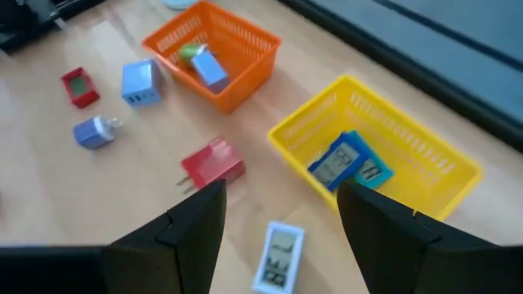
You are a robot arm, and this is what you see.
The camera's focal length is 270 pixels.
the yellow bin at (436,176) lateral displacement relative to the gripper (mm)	right by 159
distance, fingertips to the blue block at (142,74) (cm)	32.2
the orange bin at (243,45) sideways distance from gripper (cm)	left by 3.4
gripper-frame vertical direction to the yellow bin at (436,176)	down
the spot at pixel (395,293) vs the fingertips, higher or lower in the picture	lower
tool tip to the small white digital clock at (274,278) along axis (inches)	3.2
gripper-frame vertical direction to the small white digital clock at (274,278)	down
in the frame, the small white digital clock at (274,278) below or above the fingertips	below
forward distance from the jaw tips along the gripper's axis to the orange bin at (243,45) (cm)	30.1
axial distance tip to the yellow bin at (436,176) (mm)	131
